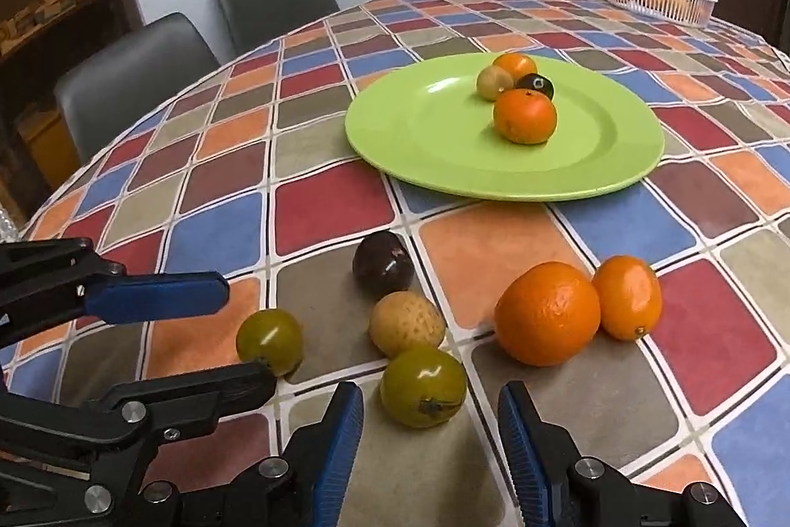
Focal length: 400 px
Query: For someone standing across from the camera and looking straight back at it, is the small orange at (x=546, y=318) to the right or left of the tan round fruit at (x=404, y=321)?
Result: Left
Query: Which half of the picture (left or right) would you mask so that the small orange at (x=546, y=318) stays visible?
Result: Left
